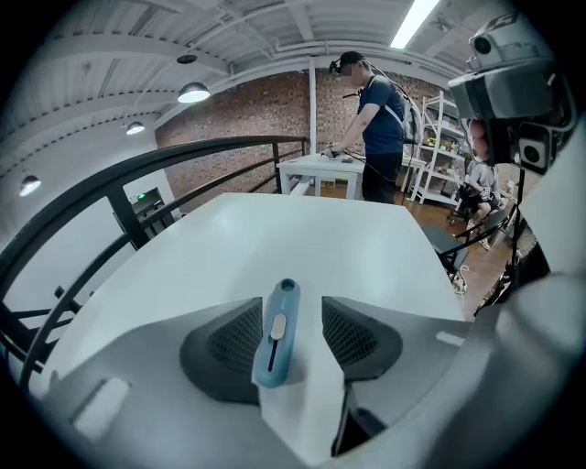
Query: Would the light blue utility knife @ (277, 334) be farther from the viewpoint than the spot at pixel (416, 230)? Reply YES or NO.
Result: NO
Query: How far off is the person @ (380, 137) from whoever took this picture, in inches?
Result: Estimated at 29.7 in.
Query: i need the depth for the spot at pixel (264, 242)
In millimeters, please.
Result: 245 mm.
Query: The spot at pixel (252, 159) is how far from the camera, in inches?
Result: Maybe 124.8 in.
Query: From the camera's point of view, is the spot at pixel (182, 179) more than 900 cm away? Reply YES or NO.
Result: NO
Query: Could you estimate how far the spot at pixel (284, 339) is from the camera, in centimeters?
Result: Close to 9.8 cm.
